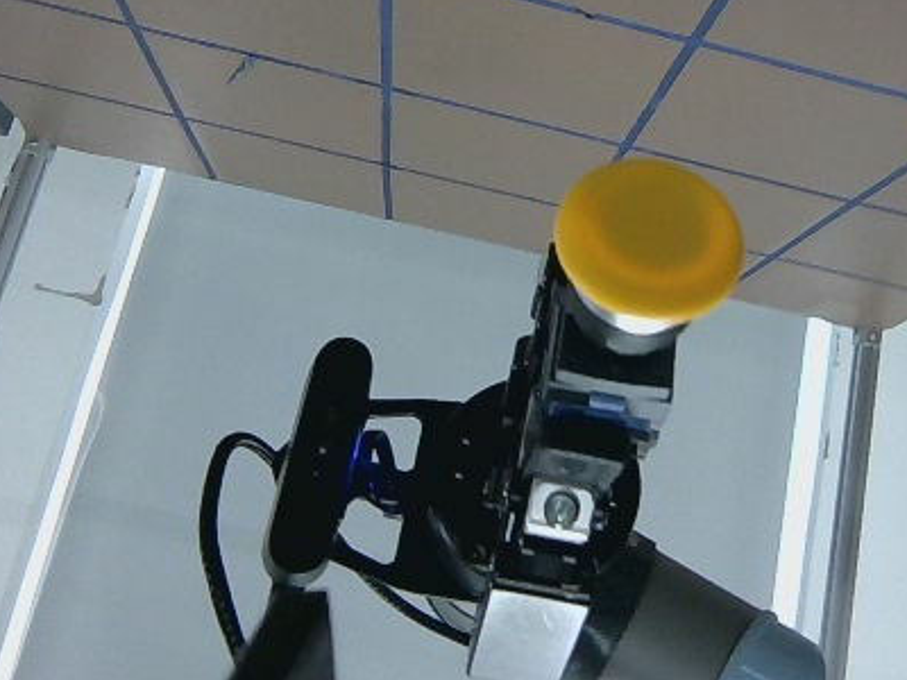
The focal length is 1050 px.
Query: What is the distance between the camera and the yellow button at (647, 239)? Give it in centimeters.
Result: It's about 31.4 cm away.
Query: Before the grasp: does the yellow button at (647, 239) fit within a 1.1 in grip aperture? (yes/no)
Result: no
